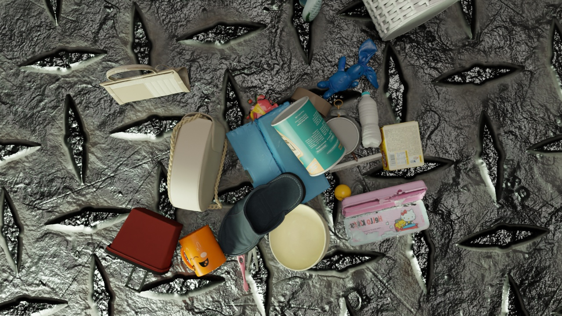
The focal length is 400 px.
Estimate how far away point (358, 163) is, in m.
0.96
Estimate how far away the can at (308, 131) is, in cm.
87.8
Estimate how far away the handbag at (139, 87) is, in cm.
89.5
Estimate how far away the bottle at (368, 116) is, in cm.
95.1
